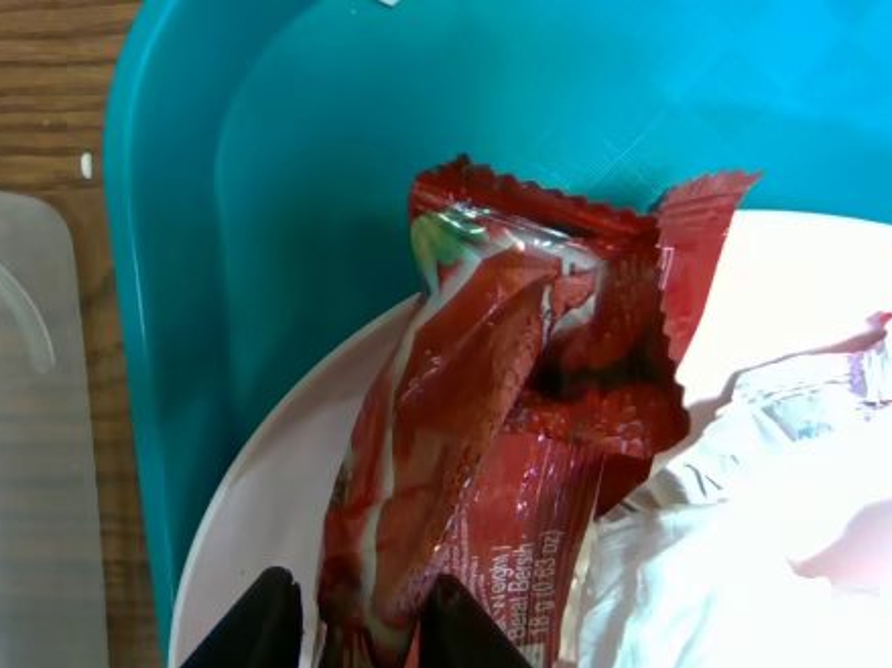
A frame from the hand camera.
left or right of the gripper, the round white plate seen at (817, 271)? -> Hmm, right.
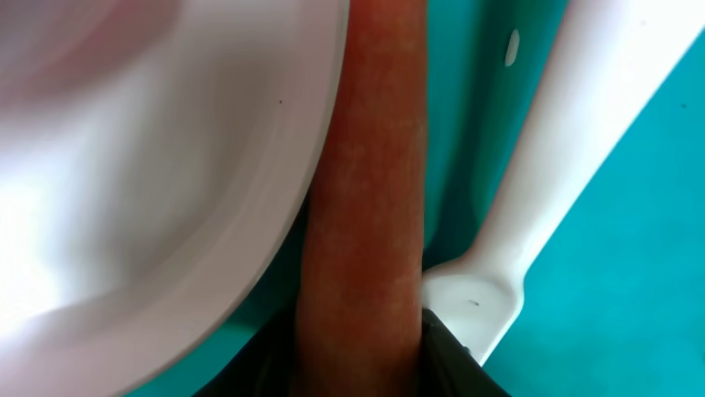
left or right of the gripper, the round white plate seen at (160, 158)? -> Hmm, left.
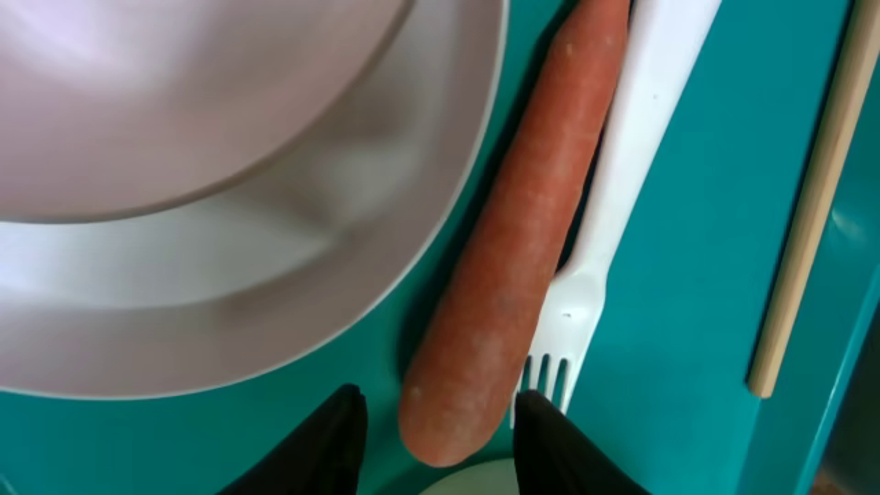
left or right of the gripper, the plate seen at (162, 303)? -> Hmm, left.
